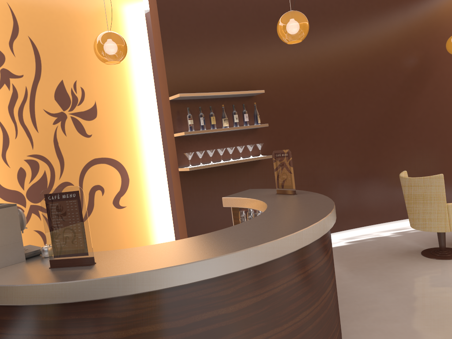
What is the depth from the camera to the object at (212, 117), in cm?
492.3
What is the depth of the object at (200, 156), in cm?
482.6
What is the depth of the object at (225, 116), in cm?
502.8
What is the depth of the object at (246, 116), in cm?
518.2
